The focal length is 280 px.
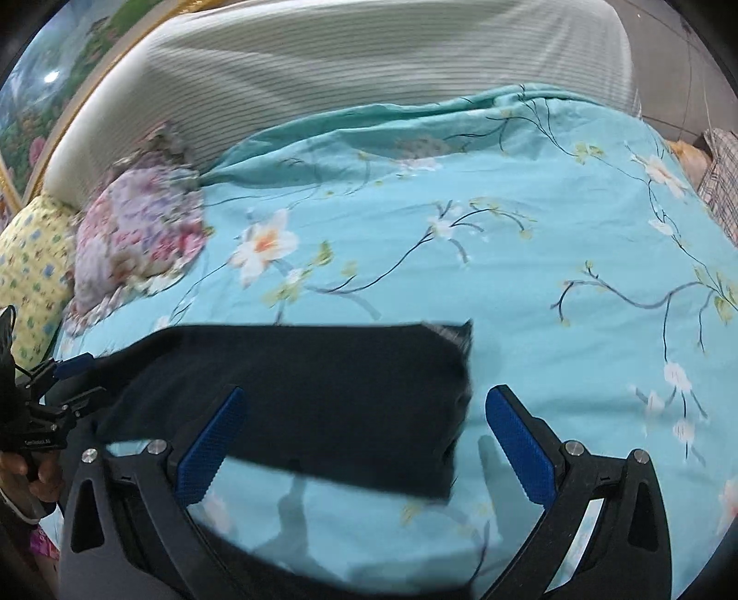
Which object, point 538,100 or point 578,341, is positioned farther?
point 538,100

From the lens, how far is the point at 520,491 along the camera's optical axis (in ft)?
0.362

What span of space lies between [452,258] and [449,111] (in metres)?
0.266

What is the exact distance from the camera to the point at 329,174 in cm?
34.7

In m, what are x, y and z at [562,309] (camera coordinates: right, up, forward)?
(0.134, -0.003, 0.160)

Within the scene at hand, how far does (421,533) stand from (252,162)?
0.459 metres

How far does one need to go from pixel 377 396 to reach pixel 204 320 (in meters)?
0.226

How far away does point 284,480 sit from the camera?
15.3 centimetres

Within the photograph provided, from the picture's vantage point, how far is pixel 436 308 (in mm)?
196

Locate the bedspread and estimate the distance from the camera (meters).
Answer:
[554,231], 0.198 meters

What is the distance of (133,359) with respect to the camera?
240 mm

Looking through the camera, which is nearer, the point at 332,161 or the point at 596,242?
the point at 596,242

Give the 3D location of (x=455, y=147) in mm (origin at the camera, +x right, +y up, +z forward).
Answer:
(116, 205, 315)

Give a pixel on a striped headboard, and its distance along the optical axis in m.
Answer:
[369,83], 0.323 m

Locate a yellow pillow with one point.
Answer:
[28,277]

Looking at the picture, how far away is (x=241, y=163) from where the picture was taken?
365mm

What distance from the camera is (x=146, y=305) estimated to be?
32.9 centimetres

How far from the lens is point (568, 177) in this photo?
234 millimetres

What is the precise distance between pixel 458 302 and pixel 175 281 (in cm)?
36.7

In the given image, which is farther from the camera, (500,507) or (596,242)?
(596,242)
